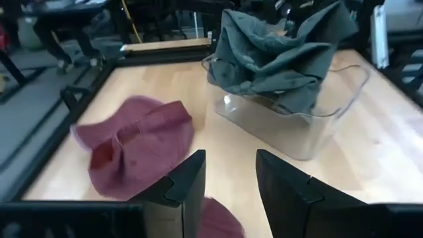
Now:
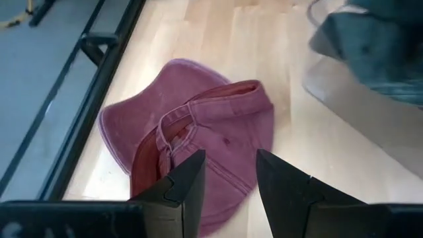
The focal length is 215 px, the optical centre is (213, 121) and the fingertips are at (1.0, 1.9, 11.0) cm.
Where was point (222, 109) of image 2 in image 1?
[158, 121]
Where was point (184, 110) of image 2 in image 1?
[134, 124]
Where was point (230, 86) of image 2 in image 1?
[163, 106]
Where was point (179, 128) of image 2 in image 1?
[129, 136]
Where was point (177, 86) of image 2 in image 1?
[131, 114]
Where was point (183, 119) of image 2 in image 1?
[132, 130]
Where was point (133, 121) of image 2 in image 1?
[97, 135]
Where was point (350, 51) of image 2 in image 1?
[217, 76]
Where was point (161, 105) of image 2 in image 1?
[118, 125]
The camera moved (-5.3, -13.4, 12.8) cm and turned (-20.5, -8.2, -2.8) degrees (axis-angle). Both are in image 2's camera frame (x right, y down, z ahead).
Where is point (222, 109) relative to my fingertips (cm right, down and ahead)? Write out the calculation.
Same point in image 1: (158, 121)
Lens distortion: small
With the camera's turn undone = (158, 121) rotated by (20.5, 8.2, 2.8) degrees = (190, 39)
Shift in y = 39 − 109 = -70 px
Pixels from centre = 39 − 121 = -82 px
Depth = (focal length × move down − pixels from centre × move ahead) / shift = (215 × (-13.4) − (-82) × 12.8) / (-70) = (-2881 − (-1049.6)) / (-70) = -1831.4 / (-70) = 26.2 cm
Right of the camera = (x − centre x) × depth / focal length = (222 − 213) × 26.2 / 215 = 1.1 cm
Down from the camera = (y − centre y) × depth / focal length = (109 − 121) × 26.2 / 215 = -1.5 cm
Offset = (right, down, depth) − fingertips = (1.1, -1.5, 26.2) − (1.0, 1.9, 11.0) = (0.1, -3.4, 15.2) cm
Between the fingers? no
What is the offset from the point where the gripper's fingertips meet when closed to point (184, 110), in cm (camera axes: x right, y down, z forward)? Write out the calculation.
Same point in image 1: (134, 124)
Lens distortion: small
With the camera's turn undone = (134, 124) rotated by (20.5, 8.2, 2.8) degrees = (166, 42)
Shift in y = 42 − 110 = -68 px
Pixels from centre = 42 − 121 = -79 px
Depth = (focal length × move down − pixels from centre × move ahead) / shift = (215 × (-13.4) − (-79) × 12.8) / (-68) = (-2881 − (-1011.2)) / (-68) = -1869.8 / (-68) = 27.5 cm
Right of the camera = (x − centre x) × depth / focal length = (184 − 213) × 27.5 / 215 = -3.7 cm
Down from the camera = (y − centre y) × depth / focal length = (110 − 121) × 27.5 / 215 = -1.4 cm
Offset = (right, down, depth) − fingertips = (-3.7, -1.4, 27.5) − (1.0, 1.9, 11.0) = (-4.7, -3.3, 16.5) cm
Between the fingers? no
